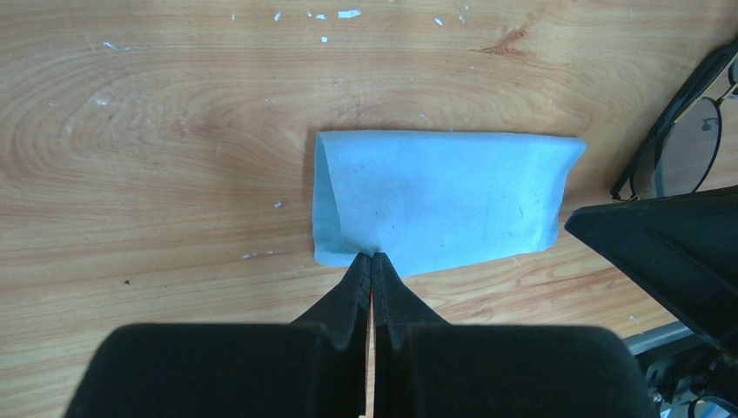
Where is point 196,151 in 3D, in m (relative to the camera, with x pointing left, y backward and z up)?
(0.066, -0.138, 0.023)

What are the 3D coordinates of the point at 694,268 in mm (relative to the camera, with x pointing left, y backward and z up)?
(-144, -168, -25)

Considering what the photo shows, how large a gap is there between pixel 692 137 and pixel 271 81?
0.231 m

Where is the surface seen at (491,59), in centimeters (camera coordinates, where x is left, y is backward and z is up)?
(-5.2, -16.7, 6.9)

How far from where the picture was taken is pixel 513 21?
0.541 feet

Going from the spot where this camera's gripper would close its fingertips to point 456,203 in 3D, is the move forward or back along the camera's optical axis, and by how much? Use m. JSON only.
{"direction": "forward", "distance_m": 0.029}

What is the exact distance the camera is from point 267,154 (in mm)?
147

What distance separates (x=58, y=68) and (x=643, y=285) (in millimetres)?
250

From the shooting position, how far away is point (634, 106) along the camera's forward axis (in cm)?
20.8

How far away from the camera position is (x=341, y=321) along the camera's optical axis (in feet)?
0.262

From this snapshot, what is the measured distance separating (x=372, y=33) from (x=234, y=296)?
0.123m

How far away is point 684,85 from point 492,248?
0.496 ft

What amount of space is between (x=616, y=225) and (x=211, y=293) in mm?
193

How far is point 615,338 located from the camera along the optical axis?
0.033 metres

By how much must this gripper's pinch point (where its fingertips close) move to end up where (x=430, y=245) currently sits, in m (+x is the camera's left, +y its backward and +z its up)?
(-0.027, -0.031, 0.003)

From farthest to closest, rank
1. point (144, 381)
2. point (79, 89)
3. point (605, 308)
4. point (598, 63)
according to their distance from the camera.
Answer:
1. point (605, 308)
2. point (598, 63)
3. point (79, 89)
4. point (144, 381)

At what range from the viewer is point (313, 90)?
0.477ft

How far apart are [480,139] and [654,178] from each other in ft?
0.422

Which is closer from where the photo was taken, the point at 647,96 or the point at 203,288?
the point at 203,288

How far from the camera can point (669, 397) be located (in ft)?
1.079

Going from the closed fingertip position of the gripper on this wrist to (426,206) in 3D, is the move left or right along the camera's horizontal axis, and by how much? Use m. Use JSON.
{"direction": "right", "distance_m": 0.024}

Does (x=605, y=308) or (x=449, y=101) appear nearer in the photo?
(x=449, y=101)

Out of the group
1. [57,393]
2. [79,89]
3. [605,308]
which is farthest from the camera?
[605,308]

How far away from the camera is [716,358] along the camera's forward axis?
31.8 centimetres

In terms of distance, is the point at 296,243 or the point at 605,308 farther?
the point at 605,308

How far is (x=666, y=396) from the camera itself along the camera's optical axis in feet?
1.073

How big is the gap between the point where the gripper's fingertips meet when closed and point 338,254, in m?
0.025
